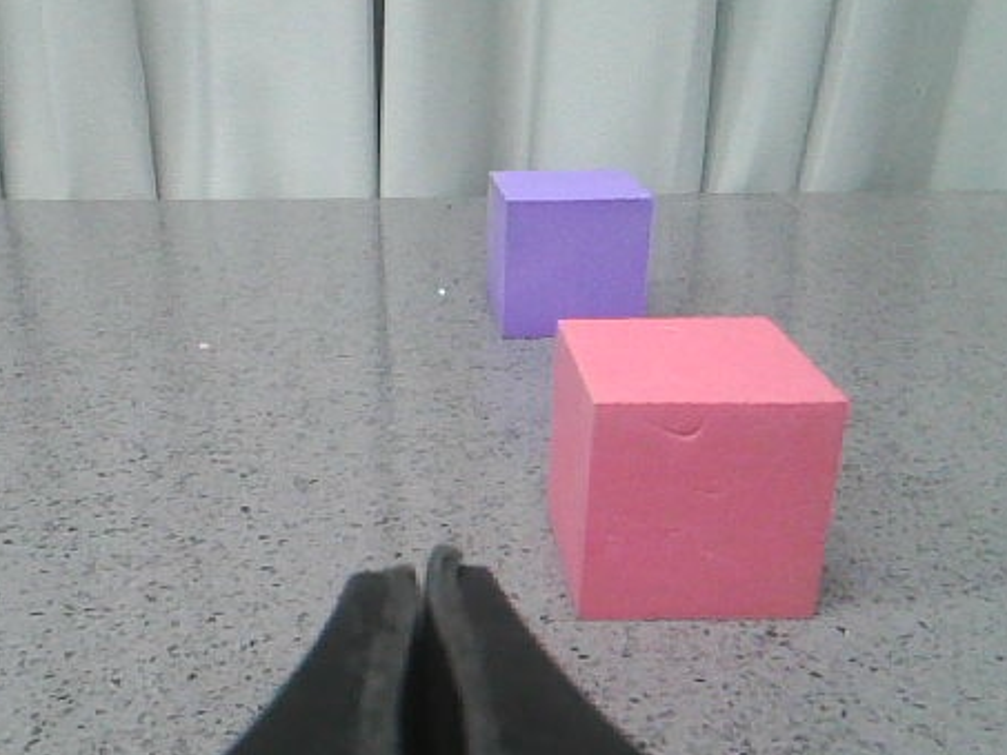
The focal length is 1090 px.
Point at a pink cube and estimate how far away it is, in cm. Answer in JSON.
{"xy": [699, 427], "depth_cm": 25.2}
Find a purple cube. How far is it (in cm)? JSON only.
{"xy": [572, 232], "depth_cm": 44.6}
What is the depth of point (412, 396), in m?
0.405
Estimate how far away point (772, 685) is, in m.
0.249
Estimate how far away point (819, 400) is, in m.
0.251
